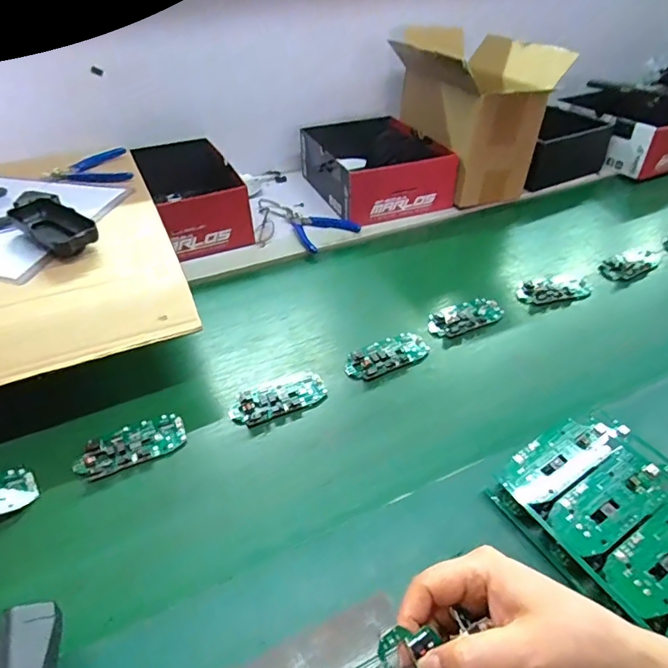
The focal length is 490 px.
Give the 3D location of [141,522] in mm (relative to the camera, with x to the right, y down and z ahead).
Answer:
(-162, 159, 411)

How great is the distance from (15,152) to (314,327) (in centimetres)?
67.1

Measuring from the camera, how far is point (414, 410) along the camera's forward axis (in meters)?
0.506

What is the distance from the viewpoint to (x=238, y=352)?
0.563 meters

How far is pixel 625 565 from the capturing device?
0.347m

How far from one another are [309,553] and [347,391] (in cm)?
17.7

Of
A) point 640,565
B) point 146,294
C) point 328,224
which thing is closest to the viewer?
point 640,565

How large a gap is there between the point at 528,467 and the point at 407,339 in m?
0.209

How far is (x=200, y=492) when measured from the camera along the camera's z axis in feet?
1.427

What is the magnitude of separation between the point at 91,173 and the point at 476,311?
0.553 meters

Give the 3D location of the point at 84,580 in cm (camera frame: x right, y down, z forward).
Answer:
(-18.7, 18.5, 36.6)

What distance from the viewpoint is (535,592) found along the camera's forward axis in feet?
0.869

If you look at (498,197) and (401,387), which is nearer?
(401,387)

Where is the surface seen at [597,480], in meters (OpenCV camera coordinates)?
(0.213, 0.118, 0.395)

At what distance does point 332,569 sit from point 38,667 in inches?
7.74

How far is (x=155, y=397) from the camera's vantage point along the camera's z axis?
52.4 centimetres

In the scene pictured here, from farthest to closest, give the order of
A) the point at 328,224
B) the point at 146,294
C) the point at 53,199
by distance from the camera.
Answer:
the point at 328,224
the point at 53,199
the point at 146,294

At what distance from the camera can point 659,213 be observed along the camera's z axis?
0.979 metres

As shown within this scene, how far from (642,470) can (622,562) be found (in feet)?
0.271

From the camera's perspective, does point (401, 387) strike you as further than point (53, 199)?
No

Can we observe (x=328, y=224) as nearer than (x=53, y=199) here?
No

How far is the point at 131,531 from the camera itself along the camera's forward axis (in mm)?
405

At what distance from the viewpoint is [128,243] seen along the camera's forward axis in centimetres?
55.4
